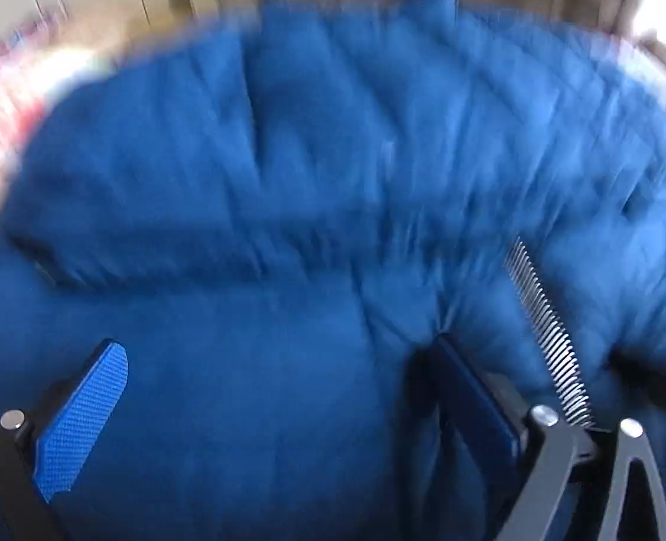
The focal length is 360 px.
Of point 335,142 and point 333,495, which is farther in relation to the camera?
point 335,142

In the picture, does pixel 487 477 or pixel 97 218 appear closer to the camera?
pixel 487 477

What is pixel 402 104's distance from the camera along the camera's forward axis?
134 millimetres

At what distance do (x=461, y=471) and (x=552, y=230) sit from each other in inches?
3.96

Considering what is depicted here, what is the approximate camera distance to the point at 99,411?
8.2 centimetres

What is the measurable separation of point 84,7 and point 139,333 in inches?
40.89

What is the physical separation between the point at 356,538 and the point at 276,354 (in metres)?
0.065

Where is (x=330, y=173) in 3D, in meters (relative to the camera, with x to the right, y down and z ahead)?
(0.000, -0.032, 0.120)

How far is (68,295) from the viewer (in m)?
0.123

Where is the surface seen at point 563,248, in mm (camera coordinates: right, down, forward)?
(98, -7, 132)

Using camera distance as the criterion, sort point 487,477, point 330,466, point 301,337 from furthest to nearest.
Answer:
1. point 301,337
2. point 330,466
3. point 487,477

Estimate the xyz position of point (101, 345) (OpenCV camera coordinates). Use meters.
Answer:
(-0.067, 0.024, 0.090)

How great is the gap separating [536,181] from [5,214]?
235mm

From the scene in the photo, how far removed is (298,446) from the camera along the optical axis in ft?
0.317

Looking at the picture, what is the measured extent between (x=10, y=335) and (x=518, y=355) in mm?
199

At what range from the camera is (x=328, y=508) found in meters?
0.089

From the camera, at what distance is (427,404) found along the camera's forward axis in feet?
0.350

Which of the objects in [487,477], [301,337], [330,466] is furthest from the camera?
[301,337]

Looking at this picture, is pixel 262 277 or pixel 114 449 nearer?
pixel 114 449

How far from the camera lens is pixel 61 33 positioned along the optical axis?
0.534 m

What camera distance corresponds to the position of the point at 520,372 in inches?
4.26

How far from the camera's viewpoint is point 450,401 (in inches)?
3.88

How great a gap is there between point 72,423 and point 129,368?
0.043 meters
